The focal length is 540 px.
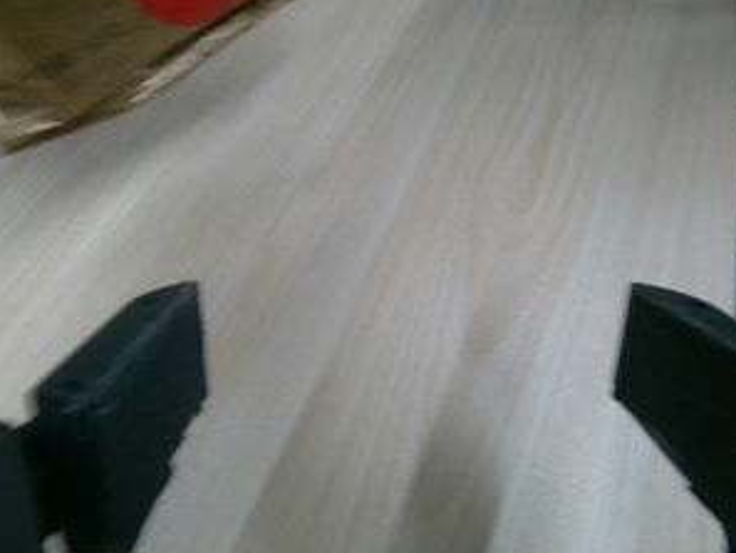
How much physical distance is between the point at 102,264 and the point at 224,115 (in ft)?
0.219

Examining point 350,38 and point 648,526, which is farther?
point 350,38

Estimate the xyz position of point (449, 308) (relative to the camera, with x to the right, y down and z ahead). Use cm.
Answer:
(2.4, 0.9, 15.5)

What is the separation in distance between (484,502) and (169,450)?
0.268ft

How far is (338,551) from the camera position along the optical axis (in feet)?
0.403

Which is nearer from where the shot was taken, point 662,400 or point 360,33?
point 662,400

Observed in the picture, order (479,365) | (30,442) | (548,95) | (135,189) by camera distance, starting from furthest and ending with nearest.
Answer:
(548,95)
(135,189)
(479,365)
(30,442)

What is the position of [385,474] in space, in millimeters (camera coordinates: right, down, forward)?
(4, 49, 132)

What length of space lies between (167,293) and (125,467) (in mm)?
32

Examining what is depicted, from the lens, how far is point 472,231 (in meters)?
0.169

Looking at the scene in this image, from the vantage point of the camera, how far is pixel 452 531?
0.415 ft

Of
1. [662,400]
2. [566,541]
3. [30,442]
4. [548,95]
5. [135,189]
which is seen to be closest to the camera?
[30,442]

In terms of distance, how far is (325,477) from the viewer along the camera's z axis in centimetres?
13.1

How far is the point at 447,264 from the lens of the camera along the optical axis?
0.534ft

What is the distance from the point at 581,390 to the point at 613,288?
36 millimetres

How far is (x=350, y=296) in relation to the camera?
0.510 ft

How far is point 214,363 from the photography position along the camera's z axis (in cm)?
14.3

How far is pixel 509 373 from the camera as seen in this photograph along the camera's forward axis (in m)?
0.147

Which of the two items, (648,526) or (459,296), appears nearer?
(648,526)

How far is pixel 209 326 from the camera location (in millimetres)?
148

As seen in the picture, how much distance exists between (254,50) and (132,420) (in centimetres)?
17.0

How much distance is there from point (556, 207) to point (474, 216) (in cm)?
2.8

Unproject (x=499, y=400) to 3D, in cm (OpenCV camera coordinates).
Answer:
(3.5, 3.3, 14.3)
